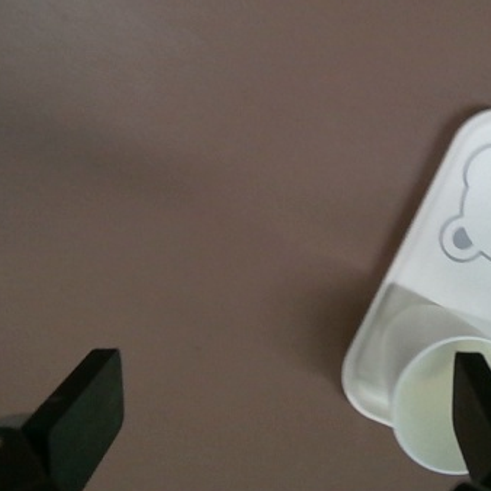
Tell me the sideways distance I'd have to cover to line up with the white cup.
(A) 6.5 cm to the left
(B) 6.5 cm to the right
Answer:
(B) 6.5 cm to the right
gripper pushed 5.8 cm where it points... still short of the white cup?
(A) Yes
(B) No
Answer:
(A) Yes
